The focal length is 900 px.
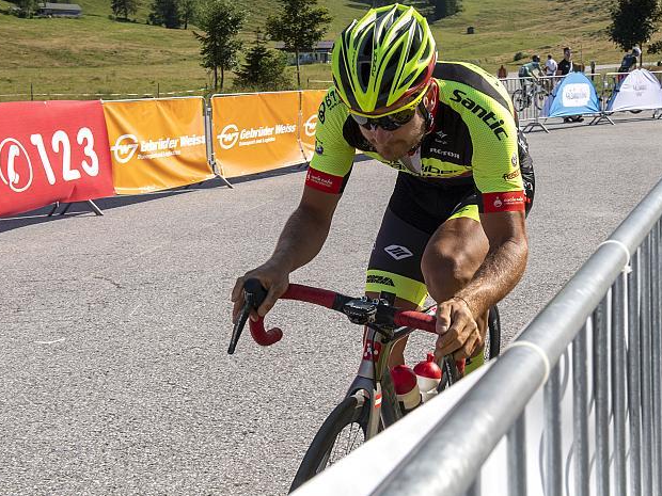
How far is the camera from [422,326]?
2538mm

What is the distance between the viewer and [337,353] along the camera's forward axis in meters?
5.70

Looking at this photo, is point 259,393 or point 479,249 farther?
point 259,393

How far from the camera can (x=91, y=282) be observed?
784 cm

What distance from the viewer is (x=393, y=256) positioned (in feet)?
11.9

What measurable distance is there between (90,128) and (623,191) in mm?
6932

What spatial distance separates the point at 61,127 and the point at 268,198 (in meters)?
3.02

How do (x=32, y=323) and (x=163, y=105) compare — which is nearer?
(x=32, y=323)

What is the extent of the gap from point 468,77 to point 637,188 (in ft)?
30.4

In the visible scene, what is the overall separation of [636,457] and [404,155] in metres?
1.29

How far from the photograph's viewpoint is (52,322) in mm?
6582

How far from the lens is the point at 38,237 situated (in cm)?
1008

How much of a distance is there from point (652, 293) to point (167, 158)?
35.4 feet

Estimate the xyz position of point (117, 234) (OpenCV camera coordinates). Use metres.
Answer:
(-2.39, -0.16, 10.16)

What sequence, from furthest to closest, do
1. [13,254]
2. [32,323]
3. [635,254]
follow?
[13,254] > [32,323] > [635,254]

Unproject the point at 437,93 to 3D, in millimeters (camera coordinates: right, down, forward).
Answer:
(393, -573, 3344)

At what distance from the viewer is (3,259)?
350 inches

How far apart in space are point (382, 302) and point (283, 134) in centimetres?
1271

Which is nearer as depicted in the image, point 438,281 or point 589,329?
point 589,329

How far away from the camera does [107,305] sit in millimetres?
7046

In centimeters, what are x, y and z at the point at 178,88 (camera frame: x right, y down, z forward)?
(-1259, -1325, 7481)

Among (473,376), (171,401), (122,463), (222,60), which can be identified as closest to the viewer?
(473,376)

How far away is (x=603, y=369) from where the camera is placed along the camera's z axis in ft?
6.53
